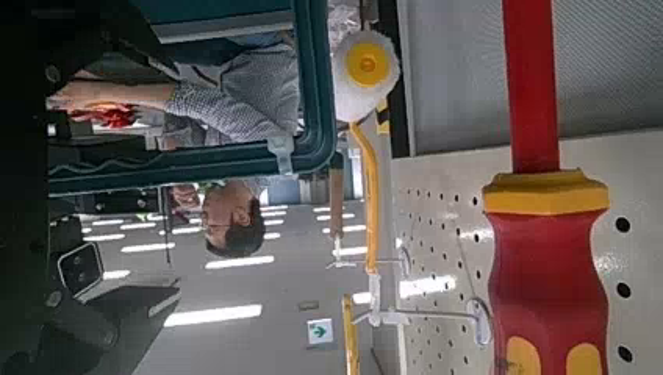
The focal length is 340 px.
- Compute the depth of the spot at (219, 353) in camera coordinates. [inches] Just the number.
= 120.8
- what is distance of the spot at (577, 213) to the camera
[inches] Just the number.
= 2.7
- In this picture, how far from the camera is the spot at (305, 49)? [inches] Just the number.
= 4.4
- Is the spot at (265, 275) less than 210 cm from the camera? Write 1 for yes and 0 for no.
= 0
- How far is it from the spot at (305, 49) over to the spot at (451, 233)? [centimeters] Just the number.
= 23.9
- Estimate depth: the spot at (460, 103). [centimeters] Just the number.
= 32.8
